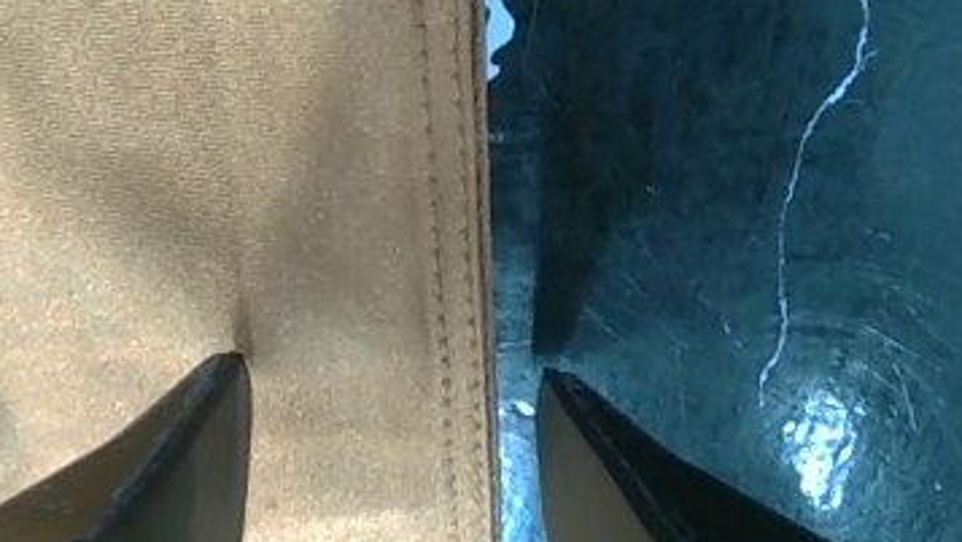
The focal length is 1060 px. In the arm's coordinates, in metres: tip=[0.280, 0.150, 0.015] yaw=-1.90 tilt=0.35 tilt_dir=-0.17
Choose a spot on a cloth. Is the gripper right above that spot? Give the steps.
Cloth: at (4, 44)
Going straight down, the gripper lands at: (387, 360)
Error right in the picture ≈ -0.047 m
Error up in the picture ≈ 0.049 m
Picture right, in the arm's axes = (cos(yaw), sin(yaw)) = (cos(-1.90), sin(-1.90)) = (-0.323, -0.946)
Picture up, in the arm's axes = (-sin(yaw), cos(yaw)) = (0.946, -0.323)
Move = error right × picture right + error up × picture up = -0.047 × (-0.323, -0.946) + 0.049 × (0.946, -0.323) = (0.062, 0.029) m
New position = tip + move = (0.280, 0.150) + (0.062, 0.029) = (0.342, 0.179) m
Distance to move = √(0.062² + 0.029²) = 0.068 m
Lined up (within 0.02 m)? 0.068 ≥ 0.02, so no
